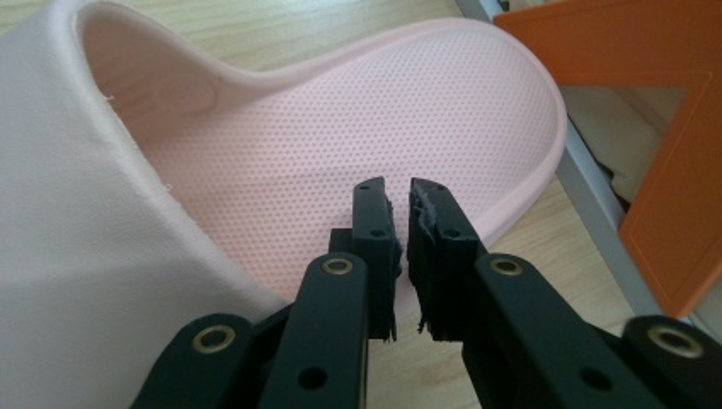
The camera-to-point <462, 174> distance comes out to 11.1cm.
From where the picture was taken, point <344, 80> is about 12.7cm away.
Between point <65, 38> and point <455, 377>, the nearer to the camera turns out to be point <65, 38>.
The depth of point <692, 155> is 11.1cm.
